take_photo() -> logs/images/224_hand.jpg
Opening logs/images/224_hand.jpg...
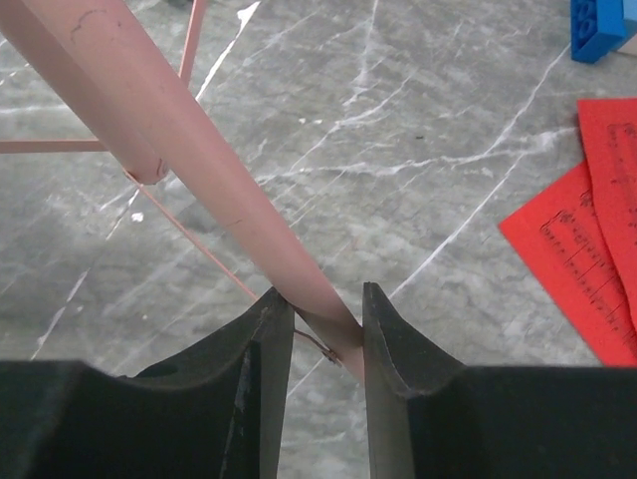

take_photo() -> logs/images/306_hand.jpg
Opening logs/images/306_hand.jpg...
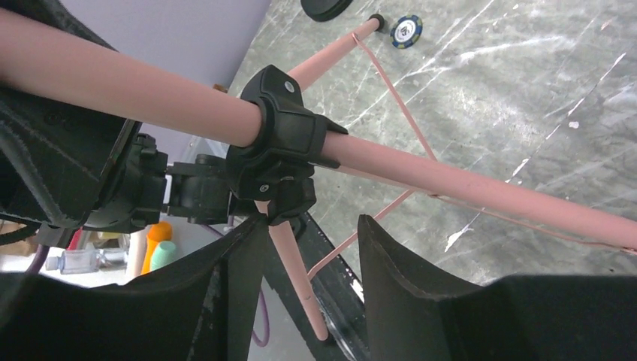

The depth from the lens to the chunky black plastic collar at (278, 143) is 128 mm.
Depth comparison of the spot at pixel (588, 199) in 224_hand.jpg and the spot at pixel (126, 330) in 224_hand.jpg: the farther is the spot at pixel (588, 199) in 224_hand.jpg.
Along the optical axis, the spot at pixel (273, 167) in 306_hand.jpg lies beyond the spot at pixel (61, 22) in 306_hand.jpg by 48 mm.
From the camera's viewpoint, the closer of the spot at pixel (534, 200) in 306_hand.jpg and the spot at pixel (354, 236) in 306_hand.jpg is the spot at pixel (534, 200) in 306_hand.jpg.
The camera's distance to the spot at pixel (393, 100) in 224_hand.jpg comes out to 301 mm.
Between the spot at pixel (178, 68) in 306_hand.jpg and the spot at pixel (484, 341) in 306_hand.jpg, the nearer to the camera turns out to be the spot at pixel (484, 341) in 306_hand.jpg.
